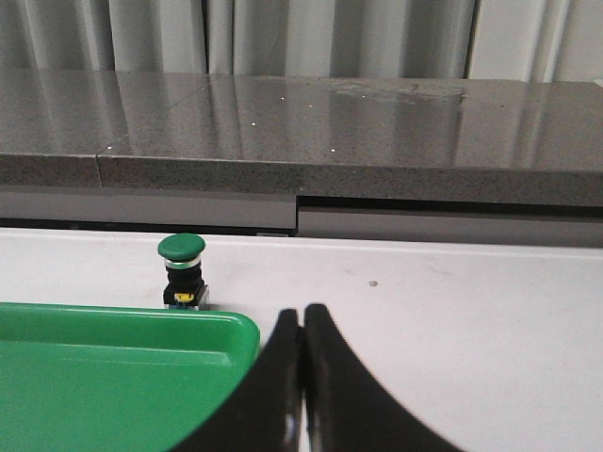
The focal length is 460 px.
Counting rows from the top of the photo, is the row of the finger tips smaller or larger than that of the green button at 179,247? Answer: Larger
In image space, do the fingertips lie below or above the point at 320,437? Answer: Above
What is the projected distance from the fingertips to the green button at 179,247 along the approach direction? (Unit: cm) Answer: About 24.8 centimeters
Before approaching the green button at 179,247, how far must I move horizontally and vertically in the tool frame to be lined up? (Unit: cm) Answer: Left: 10.2 centimeters, down: 8.7 centimeters
